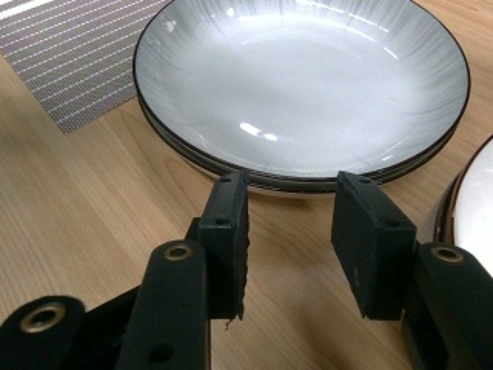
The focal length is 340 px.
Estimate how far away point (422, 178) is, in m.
0.183
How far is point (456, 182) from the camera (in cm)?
9.3
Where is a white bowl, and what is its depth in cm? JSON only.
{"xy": [298, 90], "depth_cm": 20.8}
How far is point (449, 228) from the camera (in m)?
0.082
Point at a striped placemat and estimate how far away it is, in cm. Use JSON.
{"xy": [65, 40], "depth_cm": 25.1}
